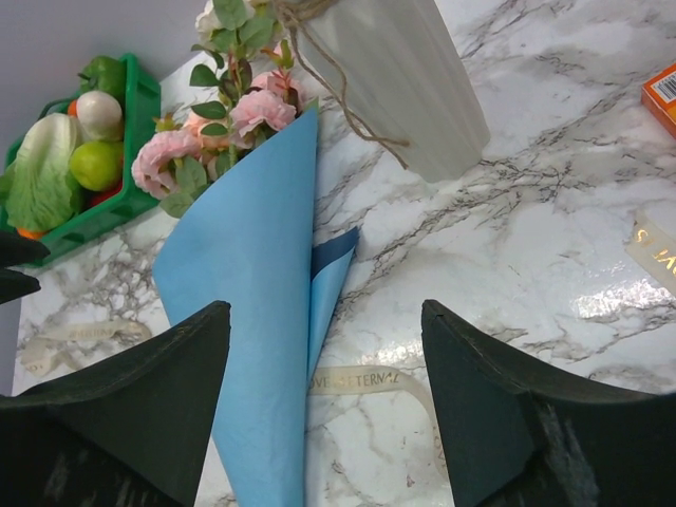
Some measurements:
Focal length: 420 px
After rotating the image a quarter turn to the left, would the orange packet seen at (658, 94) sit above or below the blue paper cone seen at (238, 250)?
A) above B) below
A
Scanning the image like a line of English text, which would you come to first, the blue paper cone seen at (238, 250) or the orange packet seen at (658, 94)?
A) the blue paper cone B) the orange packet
A
